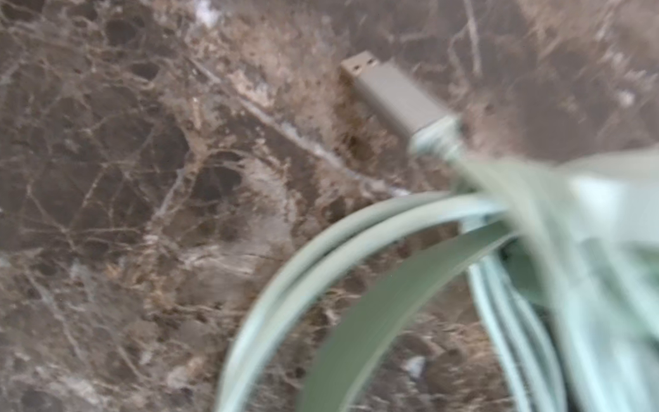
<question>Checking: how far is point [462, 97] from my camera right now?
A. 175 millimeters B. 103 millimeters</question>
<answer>A.</answer>
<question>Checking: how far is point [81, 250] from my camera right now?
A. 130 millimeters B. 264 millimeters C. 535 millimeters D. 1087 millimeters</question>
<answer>A.</answer>
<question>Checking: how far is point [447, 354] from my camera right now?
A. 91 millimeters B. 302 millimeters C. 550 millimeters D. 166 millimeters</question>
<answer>D.</answer>
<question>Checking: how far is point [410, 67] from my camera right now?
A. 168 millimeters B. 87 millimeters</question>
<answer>A.</answer>
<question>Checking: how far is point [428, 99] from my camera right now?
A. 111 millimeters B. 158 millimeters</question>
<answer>B.</answer>
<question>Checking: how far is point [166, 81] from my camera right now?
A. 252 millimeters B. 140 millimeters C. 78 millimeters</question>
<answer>B.</answer>
